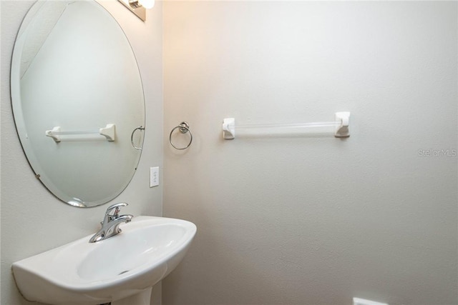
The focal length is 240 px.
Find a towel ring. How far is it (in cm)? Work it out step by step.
Location: (182, 131)
Endpoints: (178, 149), (184, 121)
Apparent span = sqrt((184 - 178)^2 + (149 - 121)^2) = 29 px
Real span ≈ 15.3 cm
Distance from the camera = focal length * real span / apparent span = 240 * 15.3 / 29 = 126.6 cm
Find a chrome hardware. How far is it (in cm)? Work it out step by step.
Location: (111, 223)
Endpoints: (94, 242), (127, 203)
Apparent span = sqrt((127 - 94)^2 + (242 - 203)^2) = 51 px
Real span ≈ 18.9 cm
Distance from the camera = focal length * real span / apparent span = 240 * 18.9 / 51 = 88.9 cm
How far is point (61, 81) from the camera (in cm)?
84.5
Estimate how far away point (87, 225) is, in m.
0.897
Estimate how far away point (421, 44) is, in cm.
101.8
